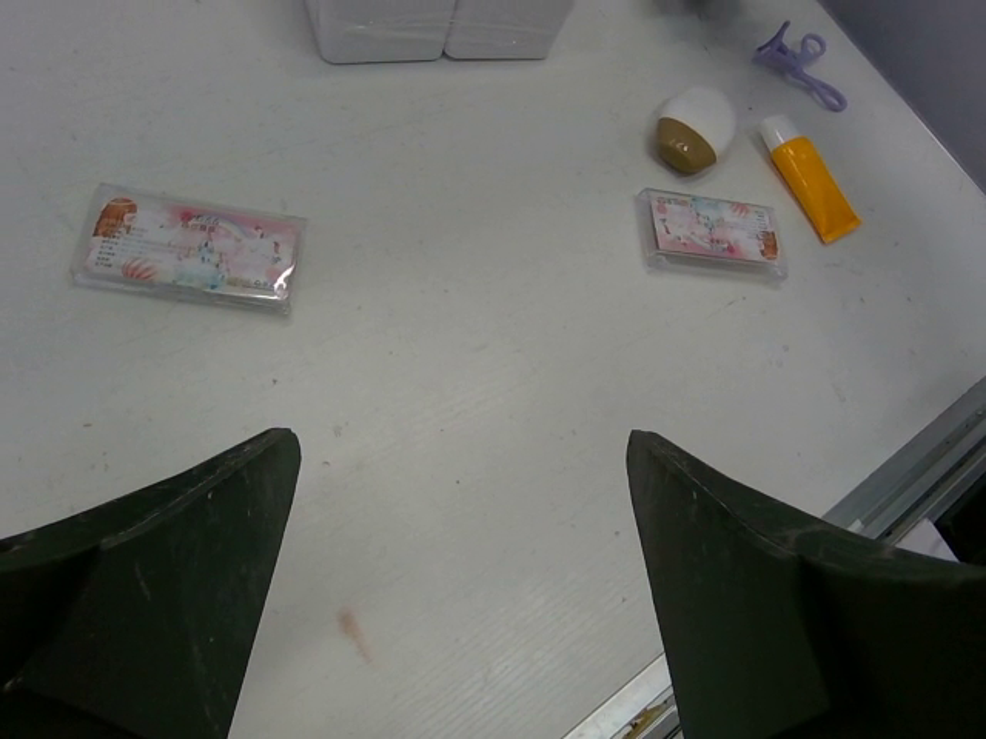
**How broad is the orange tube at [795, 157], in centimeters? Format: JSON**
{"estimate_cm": 3}

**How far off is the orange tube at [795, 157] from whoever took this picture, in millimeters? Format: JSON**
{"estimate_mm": 498}

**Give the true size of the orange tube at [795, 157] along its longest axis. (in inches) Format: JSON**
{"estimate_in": 5}

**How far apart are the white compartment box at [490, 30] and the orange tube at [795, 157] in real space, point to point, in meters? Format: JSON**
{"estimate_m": 0.27}

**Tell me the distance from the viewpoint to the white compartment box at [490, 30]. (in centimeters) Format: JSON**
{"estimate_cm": 44}

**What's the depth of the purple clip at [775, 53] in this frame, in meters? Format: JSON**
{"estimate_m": 0.55}

